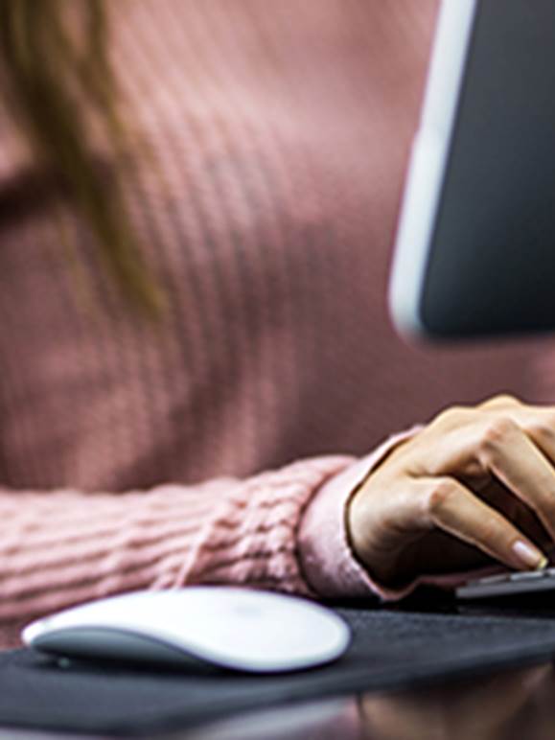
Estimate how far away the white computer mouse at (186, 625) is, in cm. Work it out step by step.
Edge pixels: (37, 621), (348, 648)
True size ≈ 10.4 cm
Apparent size = √((348 − 37)² + (648 − 621)²) = 312 px
Focal length ≈ 3190 px
Depth = focal length × true size / apparent size = 3190 × 10.4 / 312 = 106.3 cm
